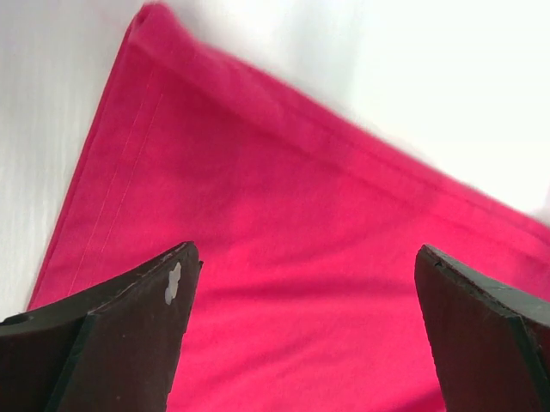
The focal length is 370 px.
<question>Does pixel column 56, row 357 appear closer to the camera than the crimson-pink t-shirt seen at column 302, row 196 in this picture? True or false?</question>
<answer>True</answer>
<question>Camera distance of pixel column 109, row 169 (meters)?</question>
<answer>Its depth is about 0.181 metres.</answer>
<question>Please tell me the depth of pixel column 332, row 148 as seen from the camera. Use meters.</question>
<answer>Somewhere near 0.216 metres.</answer>
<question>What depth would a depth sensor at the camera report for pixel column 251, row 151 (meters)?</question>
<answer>About 0.202 metres from the camera.</answer>
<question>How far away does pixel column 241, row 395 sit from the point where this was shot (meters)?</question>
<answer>Roughly 0.243 metres from the viewpoint.</answer>
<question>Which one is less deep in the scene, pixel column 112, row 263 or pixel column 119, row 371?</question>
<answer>Pixel column 119, row 371, I think.</answer>
